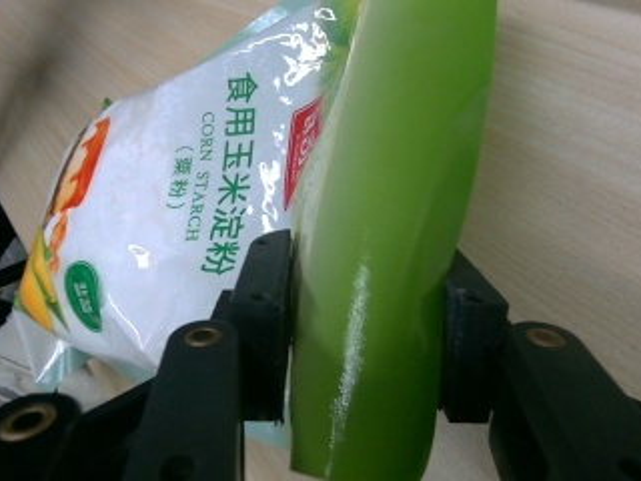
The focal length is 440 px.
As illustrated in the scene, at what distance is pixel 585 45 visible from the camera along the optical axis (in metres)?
0.14

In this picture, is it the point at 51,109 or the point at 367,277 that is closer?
the point at 367,277

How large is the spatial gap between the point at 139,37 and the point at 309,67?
188mm

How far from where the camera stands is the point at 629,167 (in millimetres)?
124

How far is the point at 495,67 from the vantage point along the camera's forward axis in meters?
0.15

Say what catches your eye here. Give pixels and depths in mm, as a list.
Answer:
- green seal strip (387,249): 79 mm

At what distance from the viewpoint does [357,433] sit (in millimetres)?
75

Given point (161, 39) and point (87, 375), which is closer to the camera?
point (87, 375)

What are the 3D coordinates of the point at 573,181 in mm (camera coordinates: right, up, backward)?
(75, 17, -130)

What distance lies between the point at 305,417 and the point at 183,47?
0.23 meters

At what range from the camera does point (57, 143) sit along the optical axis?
0.29 metres

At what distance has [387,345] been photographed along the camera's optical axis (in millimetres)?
77

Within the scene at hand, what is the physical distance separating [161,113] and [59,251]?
63mm

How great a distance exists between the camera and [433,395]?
0.08 m

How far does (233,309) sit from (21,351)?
0.26 metres

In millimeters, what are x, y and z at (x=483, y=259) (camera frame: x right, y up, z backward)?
(51, -6, -137)

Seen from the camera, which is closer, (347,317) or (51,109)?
(347,317)

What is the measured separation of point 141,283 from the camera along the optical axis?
137mm
